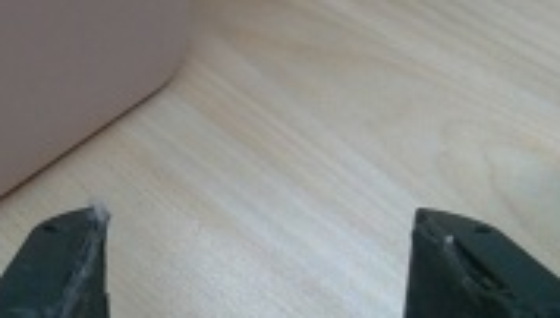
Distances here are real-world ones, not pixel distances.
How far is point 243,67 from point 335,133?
36mm

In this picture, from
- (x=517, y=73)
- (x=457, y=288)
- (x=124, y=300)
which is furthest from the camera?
(x=517, y=73)

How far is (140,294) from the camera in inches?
6.28

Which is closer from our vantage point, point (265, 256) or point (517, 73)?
point (265, 256)

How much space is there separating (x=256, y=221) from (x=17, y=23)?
0.075 m

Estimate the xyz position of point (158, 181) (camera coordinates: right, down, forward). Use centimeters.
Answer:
(-3.3, 0.6, 18.1)

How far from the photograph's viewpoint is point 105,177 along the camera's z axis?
0.180m

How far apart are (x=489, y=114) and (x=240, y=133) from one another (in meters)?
0.074

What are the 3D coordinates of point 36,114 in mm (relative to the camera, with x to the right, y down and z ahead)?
(-60, -11, 163)

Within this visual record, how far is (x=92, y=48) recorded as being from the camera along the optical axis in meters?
0.167

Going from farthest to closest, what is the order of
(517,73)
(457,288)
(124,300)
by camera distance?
1. (517,73)
2. (124,300)
3. (457,288)

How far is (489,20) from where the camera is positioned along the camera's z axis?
24.0cm

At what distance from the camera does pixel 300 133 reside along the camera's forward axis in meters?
0.198

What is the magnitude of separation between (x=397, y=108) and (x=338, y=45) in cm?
3.1

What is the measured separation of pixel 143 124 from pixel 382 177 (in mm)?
68

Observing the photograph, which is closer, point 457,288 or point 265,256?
point 457,288

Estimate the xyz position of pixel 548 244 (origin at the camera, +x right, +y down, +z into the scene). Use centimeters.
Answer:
(6.9, 2.2, 18.5)

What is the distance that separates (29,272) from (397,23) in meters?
0.180

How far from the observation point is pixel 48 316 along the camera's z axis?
68 mm

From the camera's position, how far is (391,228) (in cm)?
18.1

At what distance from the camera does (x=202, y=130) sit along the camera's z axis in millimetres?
195

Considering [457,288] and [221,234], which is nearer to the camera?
[457,288]

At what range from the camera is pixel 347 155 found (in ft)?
0.641
